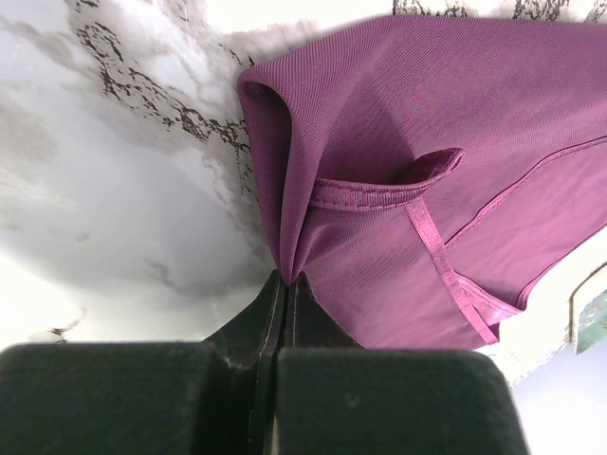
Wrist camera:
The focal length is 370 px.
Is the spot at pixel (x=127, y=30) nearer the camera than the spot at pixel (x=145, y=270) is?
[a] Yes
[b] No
[a]
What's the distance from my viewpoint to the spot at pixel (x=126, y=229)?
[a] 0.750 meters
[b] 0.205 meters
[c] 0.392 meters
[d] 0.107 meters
[d]
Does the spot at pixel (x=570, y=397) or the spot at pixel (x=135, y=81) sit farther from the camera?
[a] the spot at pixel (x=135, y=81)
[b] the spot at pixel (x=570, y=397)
[b]
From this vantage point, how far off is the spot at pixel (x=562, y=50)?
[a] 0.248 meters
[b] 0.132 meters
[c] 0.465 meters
[b]
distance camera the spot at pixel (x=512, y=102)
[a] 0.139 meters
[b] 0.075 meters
[a]
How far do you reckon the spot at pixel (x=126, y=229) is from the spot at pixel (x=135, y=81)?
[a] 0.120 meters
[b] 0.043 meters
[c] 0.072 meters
[b]
